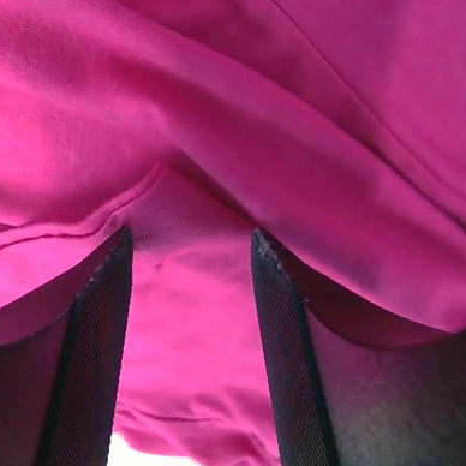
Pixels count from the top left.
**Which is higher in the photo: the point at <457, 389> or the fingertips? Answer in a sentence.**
In the photo, the fingertips appear higher than the point at <457, 389>.

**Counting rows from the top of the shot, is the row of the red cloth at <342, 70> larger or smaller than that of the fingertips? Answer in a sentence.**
The row number is smaller for the red cloth at <342, 70>.

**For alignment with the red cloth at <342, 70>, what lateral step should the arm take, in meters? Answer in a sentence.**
The arm's lateral step to align the jaws with the red cloth at <342, 70> is 0.038 m right.

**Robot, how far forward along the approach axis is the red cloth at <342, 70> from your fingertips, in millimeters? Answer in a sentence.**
The approach-axis offset between the TCP and the red cloth at <342, 70> is 14 mm.

